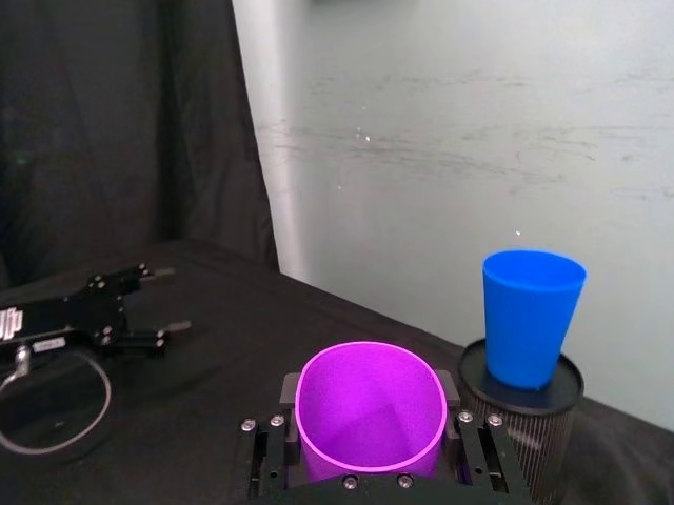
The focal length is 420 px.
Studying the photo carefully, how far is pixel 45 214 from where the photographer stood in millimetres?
743

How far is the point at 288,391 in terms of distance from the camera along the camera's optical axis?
0.152 m

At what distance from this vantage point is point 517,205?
0.684 metres

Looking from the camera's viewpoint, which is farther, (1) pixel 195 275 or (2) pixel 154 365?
(1) pixel 195 275

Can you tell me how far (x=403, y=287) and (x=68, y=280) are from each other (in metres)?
0.651

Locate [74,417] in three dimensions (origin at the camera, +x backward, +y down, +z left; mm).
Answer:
(-408, 163, 260)

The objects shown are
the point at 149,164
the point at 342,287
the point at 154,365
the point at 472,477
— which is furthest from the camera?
the point at 342,287

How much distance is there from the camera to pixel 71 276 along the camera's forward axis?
0.739 metres

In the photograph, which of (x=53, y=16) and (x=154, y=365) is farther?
(x=53, y=16)

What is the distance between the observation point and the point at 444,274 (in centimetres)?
82.9

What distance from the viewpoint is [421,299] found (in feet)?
2.936

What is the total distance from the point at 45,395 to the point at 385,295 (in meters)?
0.679

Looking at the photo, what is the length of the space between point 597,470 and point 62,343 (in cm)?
44.9

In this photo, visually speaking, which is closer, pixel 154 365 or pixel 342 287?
pixel 154 365

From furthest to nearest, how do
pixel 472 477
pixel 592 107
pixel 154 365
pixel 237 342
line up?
pixel 592 107 → pixel 237 342 → pixel 154 365 → pixel 472 477

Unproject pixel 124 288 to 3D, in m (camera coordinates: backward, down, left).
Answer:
(-0.409, 0.035, 0.210)

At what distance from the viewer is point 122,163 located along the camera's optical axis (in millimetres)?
787

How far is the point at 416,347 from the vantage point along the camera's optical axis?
48.7cm

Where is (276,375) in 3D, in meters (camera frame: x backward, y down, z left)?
(-0.457, 0.135, 0.066)

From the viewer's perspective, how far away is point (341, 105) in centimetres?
86.5

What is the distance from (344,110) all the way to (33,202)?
1.993 feet

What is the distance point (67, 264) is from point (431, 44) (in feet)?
2.537

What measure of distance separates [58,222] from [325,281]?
0.608 m
